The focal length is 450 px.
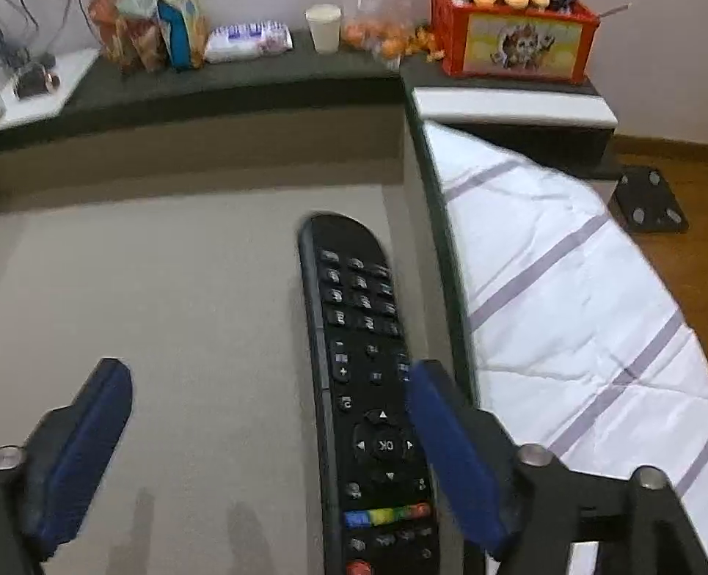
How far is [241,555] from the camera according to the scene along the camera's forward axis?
14.1cm

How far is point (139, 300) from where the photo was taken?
198 mm

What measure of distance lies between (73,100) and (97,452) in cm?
105.4

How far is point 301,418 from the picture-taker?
6.72 inches

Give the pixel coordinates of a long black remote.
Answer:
(367, 408)

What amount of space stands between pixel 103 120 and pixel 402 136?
158 mm

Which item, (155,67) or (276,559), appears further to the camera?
(155,67)

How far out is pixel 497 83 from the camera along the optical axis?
0.818 m

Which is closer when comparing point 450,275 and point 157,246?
point 450,275

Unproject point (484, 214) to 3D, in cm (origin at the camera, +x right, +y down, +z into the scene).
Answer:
(6.8, -3.6, 22.4)

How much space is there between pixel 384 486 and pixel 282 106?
6.91 inches

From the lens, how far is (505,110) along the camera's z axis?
775 mm

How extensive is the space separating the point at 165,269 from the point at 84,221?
7.0 centimetres

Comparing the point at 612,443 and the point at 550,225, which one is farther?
the point at 550,225

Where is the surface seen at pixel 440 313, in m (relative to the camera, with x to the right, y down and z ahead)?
(0.031, 0.009, 0.160)

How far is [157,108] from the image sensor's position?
7.96 inches

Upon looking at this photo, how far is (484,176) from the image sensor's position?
23.7 cm

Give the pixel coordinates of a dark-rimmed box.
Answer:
(444, 261)

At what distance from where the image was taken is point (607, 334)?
0.612 ft
